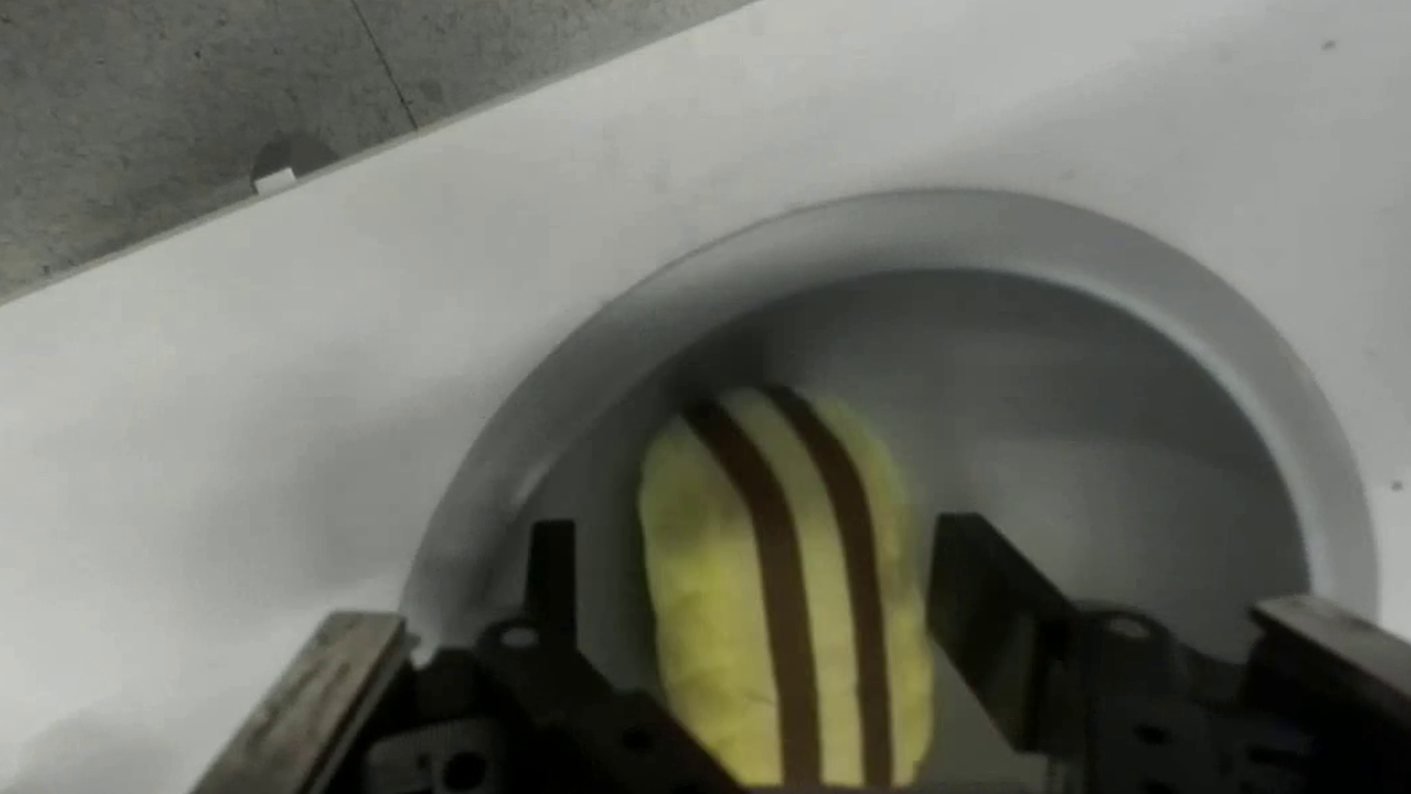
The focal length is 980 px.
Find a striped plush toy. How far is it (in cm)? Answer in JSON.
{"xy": [787, 592], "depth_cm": 15.0}
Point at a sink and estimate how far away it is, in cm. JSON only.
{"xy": [938, 231], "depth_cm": 14.7}
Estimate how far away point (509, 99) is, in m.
0.138
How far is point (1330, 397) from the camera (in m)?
0.167
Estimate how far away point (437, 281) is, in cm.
14.4
